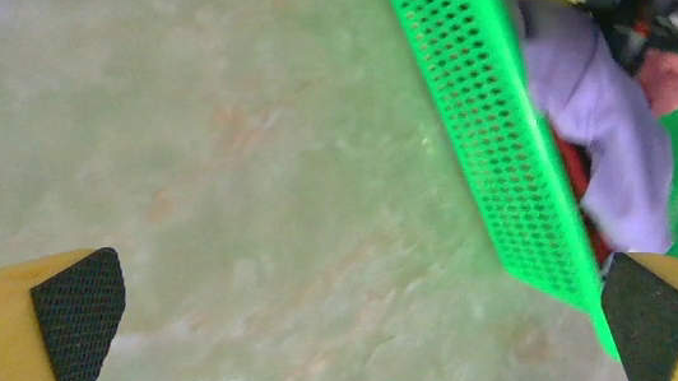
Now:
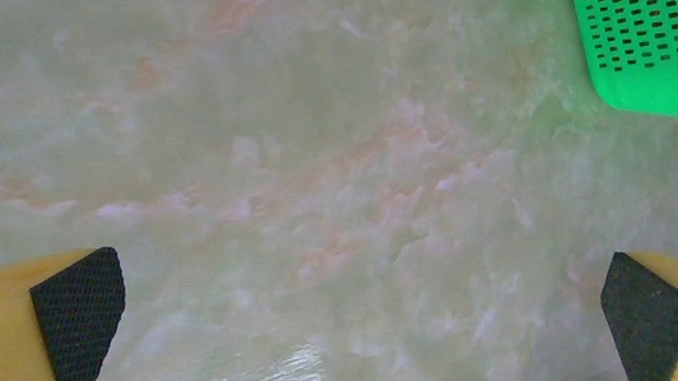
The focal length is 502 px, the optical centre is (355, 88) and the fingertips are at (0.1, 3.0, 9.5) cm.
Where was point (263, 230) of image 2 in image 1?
[255, 347]
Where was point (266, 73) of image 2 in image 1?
[269, 195]
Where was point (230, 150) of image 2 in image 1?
[231, 273]
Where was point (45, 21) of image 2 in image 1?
[70, 158]
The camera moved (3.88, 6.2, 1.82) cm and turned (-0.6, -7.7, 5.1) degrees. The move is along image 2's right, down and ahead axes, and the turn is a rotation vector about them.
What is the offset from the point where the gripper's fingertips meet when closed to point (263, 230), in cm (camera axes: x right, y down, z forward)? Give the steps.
Same point in image 1: (255, 347)
Lens distortion: small
Corrected for the turn = (255, 347) rotated by (0.6, 7.7, -5.1) degrees = (347, 341)
Shift in y = 341 - 230 = 111 px
Pixels from centre = 341 - 88 = 253 px
Depth = (focal length * move down - pixels from centre * move ahead) / shift = (502 * 6.2 - 253 * 1.82) / 111 = (3112.4 - 460.46) / 111 = 2651.94 / 111 = 23.9 cm
Right of the camera = (x - centre x) * depth / focal length = (263 - 355) * 23.9 / 502 = -4.4 cm
Down from the camera = (y - centre y) * depth / focal length = (230 - 88) * 23.9 / 502 = 6.8 cm
From the fingertips = (right, down, depth) - fingertips = (-4.4, 6.8, 23.9) - (0.1, 3.0, 9.5) = (-4.5, 3.8, 14.4) cm
If I closed now, would that point be between the fingertips? no
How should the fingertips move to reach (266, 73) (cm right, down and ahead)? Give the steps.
Same point in image 1: (269, 195)
Lens distortion: small
Corrected for the turn = (269, 195) rotated by (0.6, 7.7, -5.1) degrees = (347, 192)
Shift in y = 192 - 73 = 119 px
Pixels from centre = 192 - 88 = 104 px
Depth = (focal length * move down - pixels from centre * move ahead) / shift = (502 * 6.2 - 104 * 1.82) / 119 = (3112.4 - 189.28) / 119 = 2923.12 / 119 = 24.6 cm
Right of the camera = (x - centre x) * depth / focal length = (266 - 355) * 24.6 / 502 = -4.4 cm
Down from the camera = (y - centre y) * depth / focal length = (73 - 88) * 24.6 / 502 = -0.7 cm
From the fingertips = (right, down, depth) - fingertips = (-4.4, -0.7, 24.6) - (0.1, 3.0, 9.5) = (-4.5, -3.7, 15.1) cm
If I closed now, would that point be between the fingertips? no
